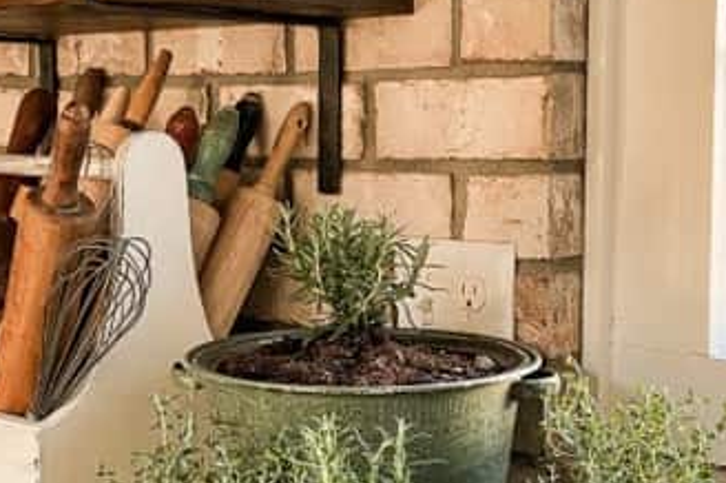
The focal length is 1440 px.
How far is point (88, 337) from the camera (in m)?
1.197
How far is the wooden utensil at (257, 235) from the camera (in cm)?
133.8
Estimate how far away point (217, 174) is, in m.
1.369
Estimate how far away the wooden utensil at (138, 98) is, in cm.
138.9
